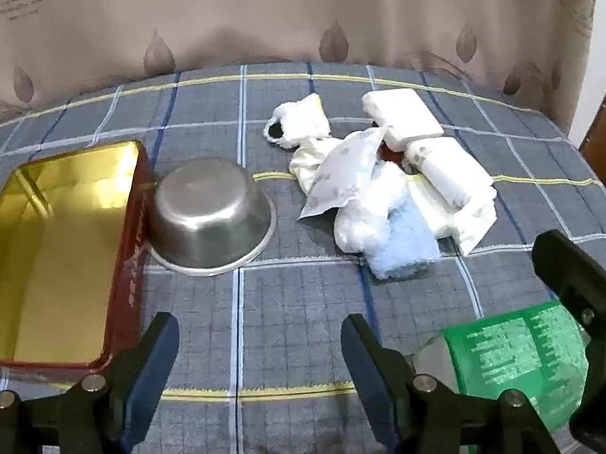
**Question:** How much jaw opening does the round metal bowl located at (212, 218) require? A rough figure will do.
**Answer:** 114 millimeters

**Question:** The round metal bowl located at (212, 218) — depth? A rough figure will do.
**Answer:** 261 millimeters

